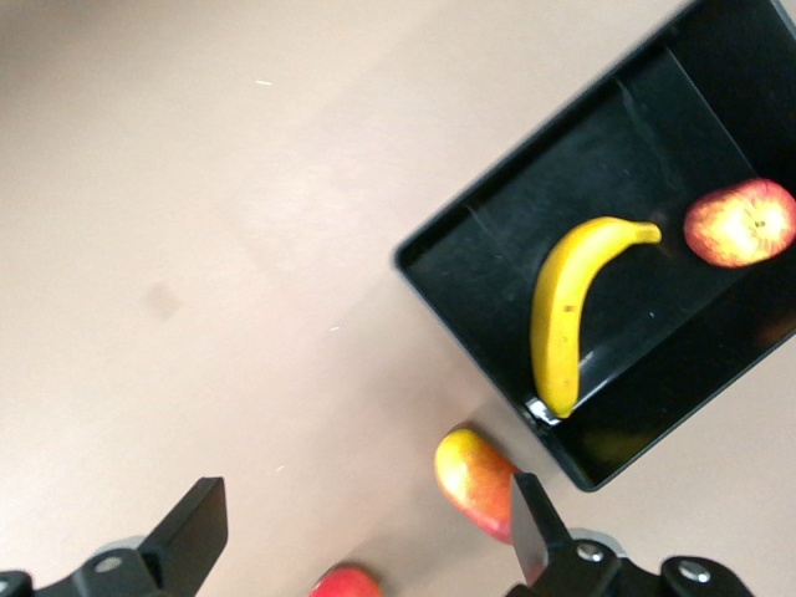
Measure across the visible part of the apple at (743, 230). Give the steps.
Physical span ≈ 6.5 cm
Endpoints: (729, 187), (755, 263)
Apparent span = √((755 − 729)² + (263 − 187)²) = 80 px
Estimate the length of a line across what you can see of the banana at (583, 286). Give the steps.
Physical span ≈ 16.5 cm
Endpoints: (534, 384), (619, 218)
Apparent span = √((619 − 534)² + (384 − 218)²) = 186 px
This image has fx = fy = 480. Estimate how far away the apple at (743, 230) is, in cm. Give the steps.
Depth = focal length × physical span ÷ apparent span = 480 × 6.5 ÷ 80 = 39.0 cm
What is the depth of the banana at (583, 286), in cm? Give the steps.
Depth = focal length × physical span ÷ apparent span = 480 × 16.5 ÷ 186 = 42.6 cm
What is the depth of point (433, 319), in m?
0.450
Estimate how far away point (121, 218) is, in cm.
43.1
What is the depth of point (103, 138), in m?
0.423
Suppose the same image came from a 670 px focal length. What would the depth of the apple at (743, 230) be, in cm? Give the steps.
Depth = focal length × physical span ÷ apparent span = 670 × 6.5 ÷ 80 = 54.4 cm
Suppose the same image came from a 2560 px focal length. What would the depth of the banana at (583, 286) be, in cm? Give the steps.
Depth = focal length × physical span ÷ apparent span = 2560 × 16.5 ÷ 186 = 227.1 cm
